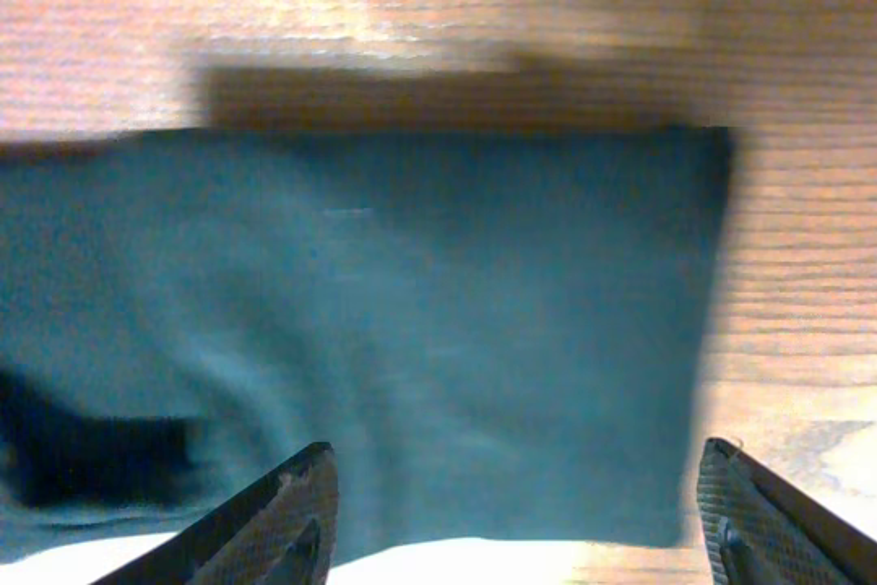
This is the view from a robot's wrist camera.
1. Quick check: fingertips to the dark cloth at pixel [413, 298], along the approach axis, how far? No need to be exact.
0.08 m.
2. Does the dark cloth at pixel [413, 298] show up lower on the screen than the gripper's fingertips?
No.
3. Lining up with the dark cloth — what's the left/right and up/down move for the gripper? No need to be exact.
0.03 m to the left; 0.00 m up.
